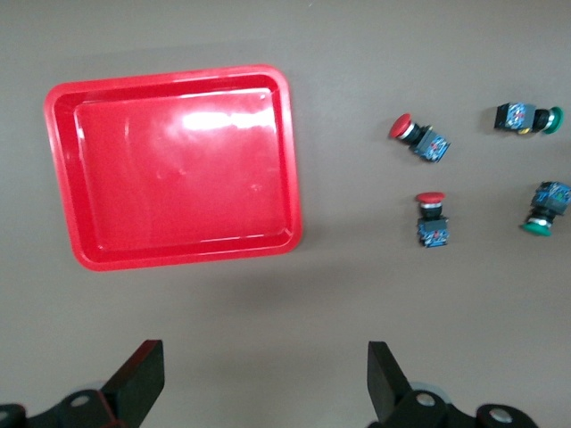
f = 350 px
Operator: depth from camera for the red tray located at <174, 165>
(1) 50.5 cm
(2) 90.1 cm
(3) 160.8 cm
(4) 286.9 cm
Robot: (1)
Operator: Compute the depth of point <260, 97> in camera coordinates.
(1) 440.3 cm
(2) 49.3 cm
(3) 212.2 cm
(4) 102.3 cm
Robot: (2)
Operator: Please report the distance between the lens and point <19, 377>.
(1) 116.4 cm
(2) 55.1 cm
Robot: (2)
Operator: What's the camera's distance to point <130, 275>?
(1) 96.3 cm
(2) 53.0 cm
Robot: (2)
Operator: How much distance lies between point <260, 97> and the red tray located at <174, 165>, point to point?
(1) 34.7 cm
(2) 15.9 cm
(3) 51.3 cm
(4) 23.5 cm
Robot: (2)
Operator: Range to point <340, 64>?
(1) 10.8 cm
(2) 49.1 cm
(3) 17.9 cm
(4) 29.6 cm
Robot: (2)
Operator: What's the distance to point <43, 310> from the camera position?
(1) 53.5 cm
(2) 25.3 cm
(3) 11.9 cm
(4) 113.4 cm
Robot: (1)
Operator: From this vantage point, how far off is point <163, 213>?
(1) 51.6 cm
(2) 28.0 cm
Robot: (1)
